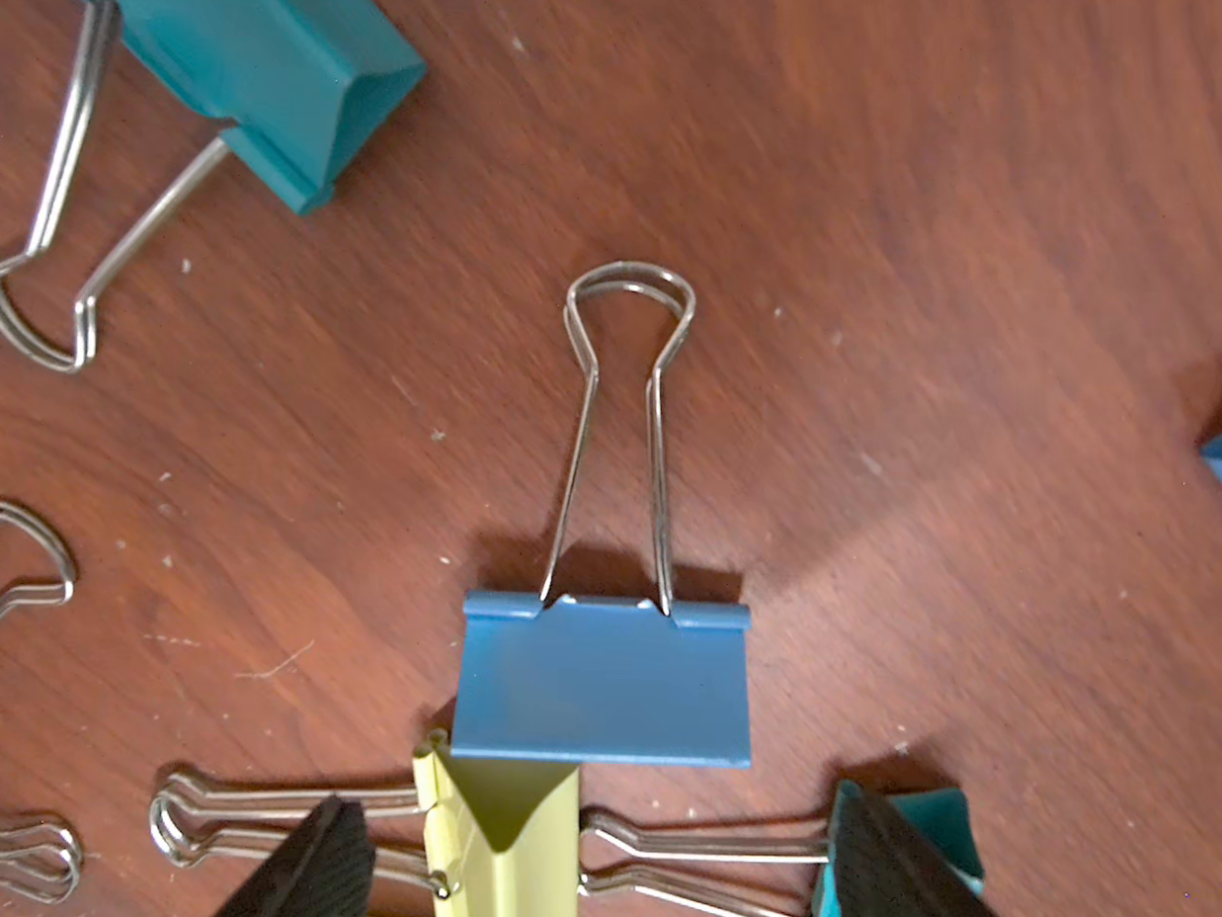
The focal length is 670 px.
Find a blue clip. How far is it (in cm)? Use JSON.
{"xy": [587, 679], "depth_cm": 11.6}
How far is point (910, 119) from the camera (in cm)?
9.6
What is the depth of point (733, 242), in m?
0.10
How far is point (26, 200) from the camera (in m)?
0.11
